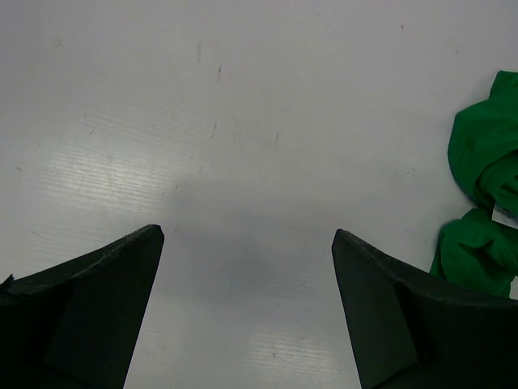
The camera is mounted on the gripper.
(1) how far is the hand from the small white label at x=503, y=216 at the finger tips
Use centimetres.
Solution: Close to 34.9 centimetres.
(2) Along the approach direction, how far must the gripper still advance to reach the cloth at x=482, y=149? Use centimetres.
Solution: Roughly 18.2 centimetres.
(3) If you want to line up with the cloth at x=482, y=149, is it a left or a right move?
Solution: Right, I think.
